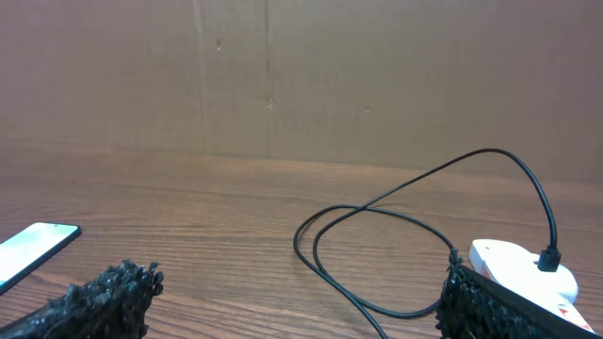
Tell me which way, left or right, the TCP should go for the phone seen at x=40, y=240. Left.
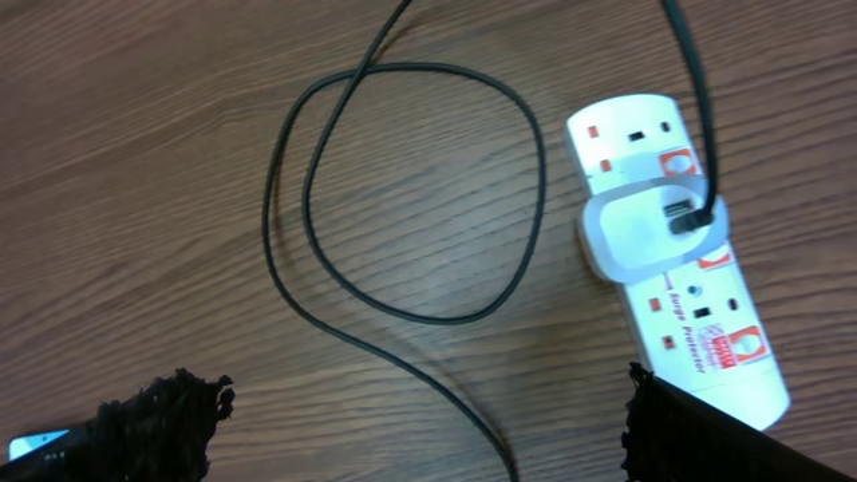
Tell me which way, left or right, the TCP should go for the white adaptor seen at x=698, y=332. Right.
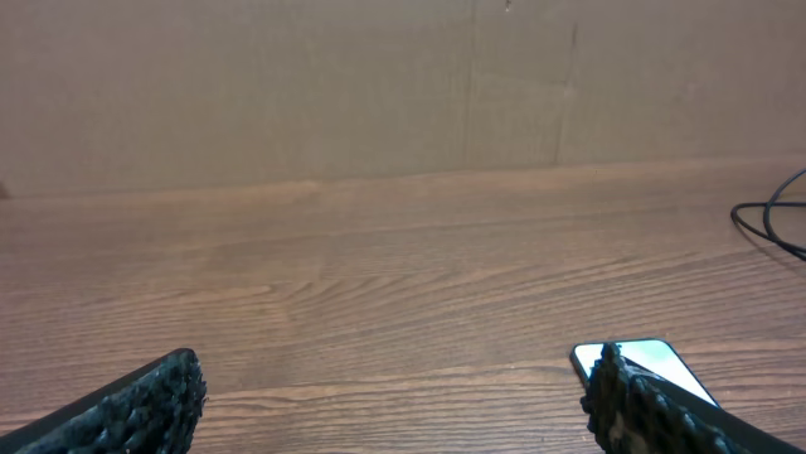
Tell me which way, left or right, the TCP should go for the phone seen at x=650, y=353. Right.
